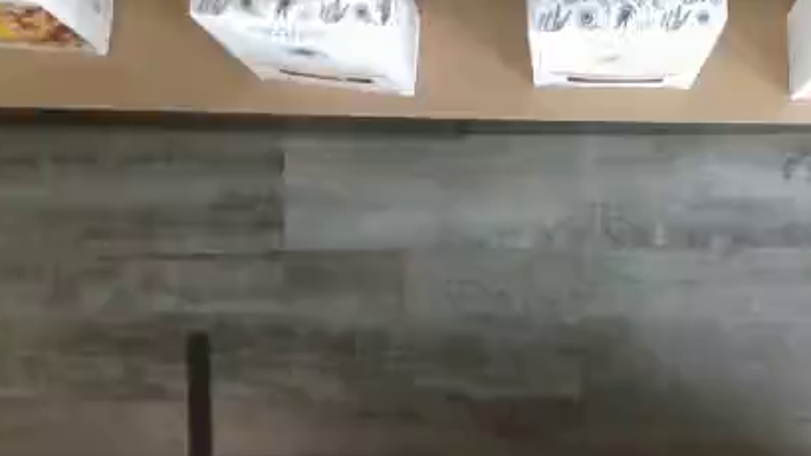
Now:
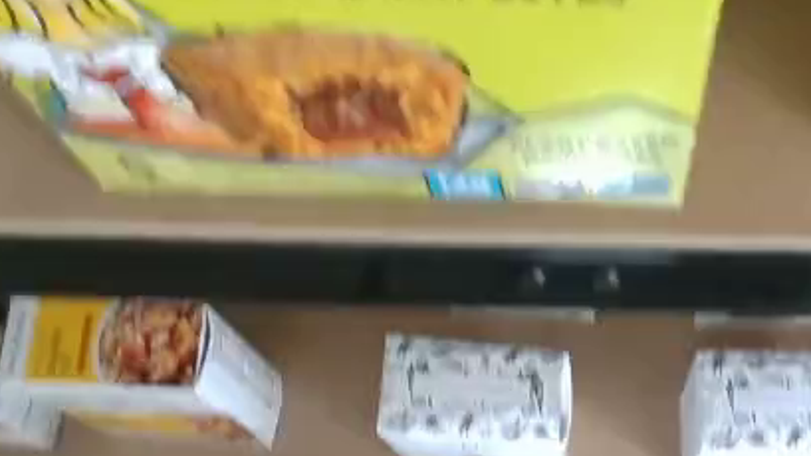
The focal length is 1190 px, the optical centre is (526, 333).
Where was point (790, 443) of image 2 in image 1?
[620, 23]
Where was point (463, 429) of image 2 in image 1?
[280, 10]
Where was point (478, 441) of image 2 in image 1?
[297, 23]
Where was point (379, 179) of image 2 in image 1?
out of view
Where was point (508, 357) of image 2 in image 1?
out of view
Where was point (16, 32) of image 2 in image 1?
out of view
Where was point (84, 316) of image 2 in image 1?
out of view
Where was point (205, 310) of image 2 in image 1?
out of view
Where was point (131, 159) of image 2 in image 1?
out of view
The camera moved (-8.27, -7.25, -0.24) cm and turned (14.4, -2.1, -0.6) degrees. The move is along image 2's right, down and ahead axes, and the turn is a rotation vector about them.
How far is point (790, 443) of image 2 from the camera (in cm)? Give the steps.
Same point in image 1: (620, 23)
Lens distortion: small
Corrected for the turn = (620, 23) rotated by (-14.4, 2.1, 0.6) degrees = (662, 329)
Parallax in x = 662 - 790 = -128 px
Pixels from centre = 662 - 526 = 136 px
Depth = (focal length · move right - pixels from centre · move ahead) / parallax = (1190 · (-8.27) - 136 · (-0.24)) / (-128) = (-9841.3 - (-32.64)) / (-128) = -9808.66 / (-128) = 76.6 cm
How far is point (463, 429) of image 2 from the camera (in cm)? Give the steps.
Same point in image 1: (280, 10)
Lens distortion: small
Corrected for the turn = (280, 10) rotated by (-14.4, 2.1, 0.6) degrees = (335, 316)
Parallax in x = 335 - 463 = -128 px
Pixels from centre = 335 - 526 = -191 px
Depth = (focal length · move right - pixels from centre · move ahead) / parallax = (1190 · (-8.27) - (-191) · (-0.24)) / (-128) = (-9841.3 - 45.84) / (-128) = -9887.14 / (-128) = 77.2 cm
